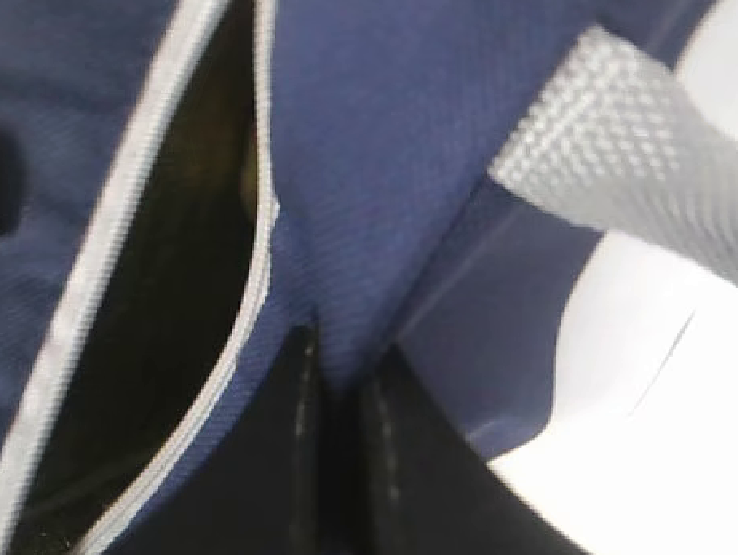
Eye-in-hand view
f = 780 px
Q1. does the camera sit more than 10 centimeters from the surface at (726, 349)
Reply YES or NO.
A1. YES

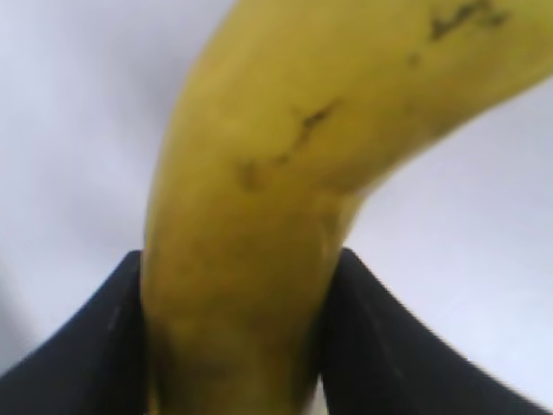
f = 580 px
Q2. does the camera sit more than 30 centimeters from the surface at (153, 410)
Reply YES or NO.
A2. NO

